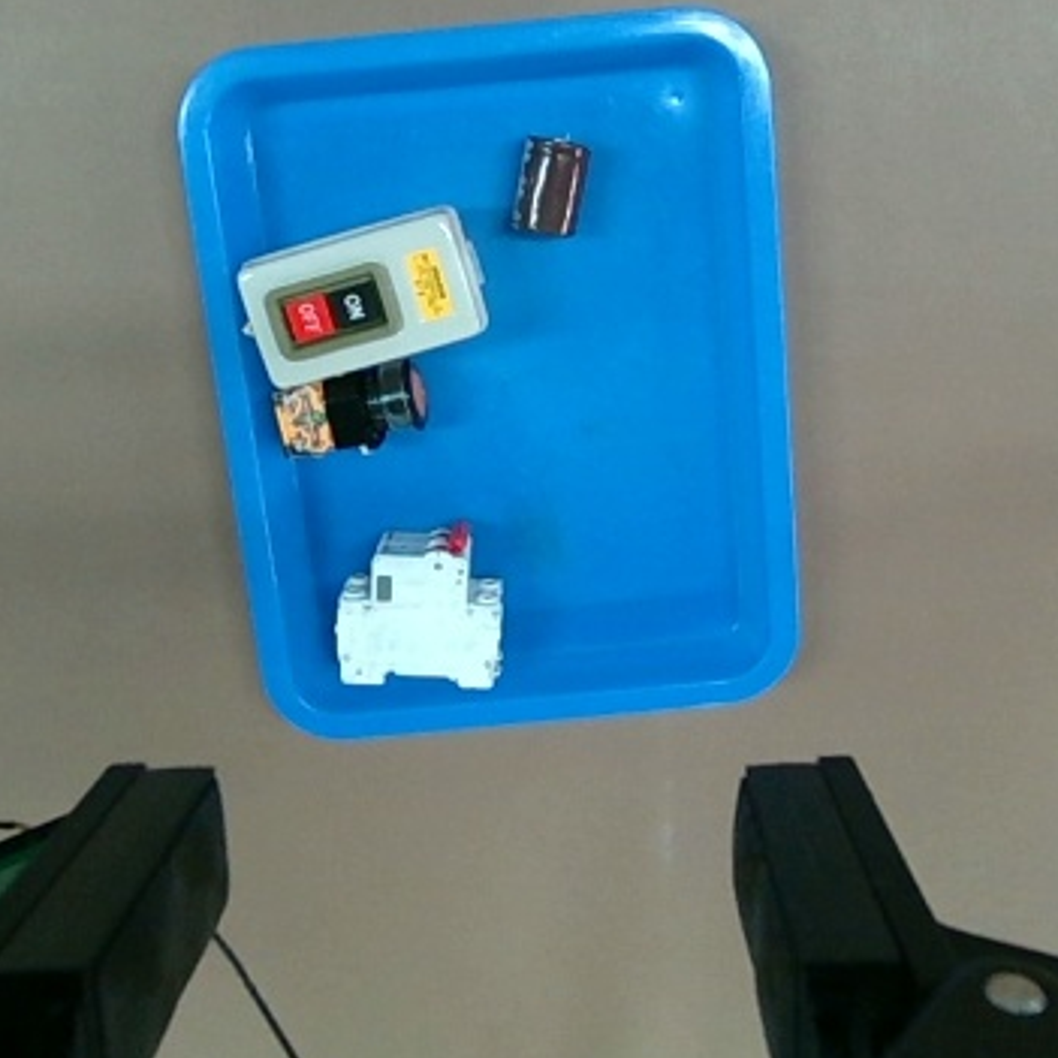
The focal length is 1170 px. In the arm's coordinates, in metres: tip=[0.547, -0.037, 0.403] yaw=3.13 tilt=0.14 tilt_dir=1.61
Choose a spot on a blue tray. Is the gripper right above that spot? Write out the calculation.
Blue tray: pixel (667, 432)
Where the gripper would land: (526, 318)
Error right in the picture ≈ 0.068 m
Error up in the picture ≈ -0.058 m
Picture right, in the arm's axes = (cos(yaw), sin(yaw)) = (cos(3.13), sin(3.13)) = (-1.000, 0.012)
Picture up, in the arm's axes = (-sin(yaw), cos(yaw)) = (-0.012, -1.000)
Move = error right × picture right + error up × picture up = 0.068 × (-1.000, 0.012) + (-0.058) × (-0.012, -1.000) = (-0.067, 0.059) m
Goal = tip + move = (0.547, -0.037) + (-0.067, 0.059) = (0.480, 0.022) m
Distance to move = √((-0.067)² + 0.059²) = 0.089 m
Lined up (within 0.02 m)? 0.089 ≥ 0.02, so no
